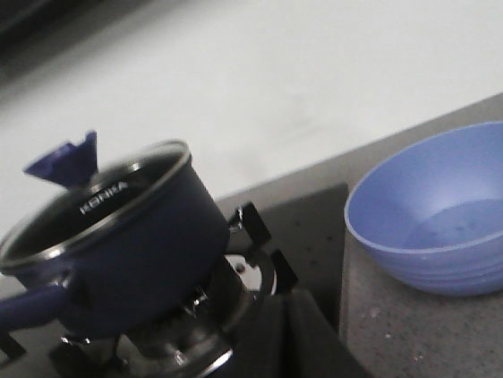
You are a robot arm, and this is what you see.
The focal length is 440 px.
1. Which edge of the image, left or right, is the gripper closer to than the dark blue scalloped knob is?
right
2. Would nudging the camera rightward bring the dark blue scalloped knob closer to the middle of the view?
no
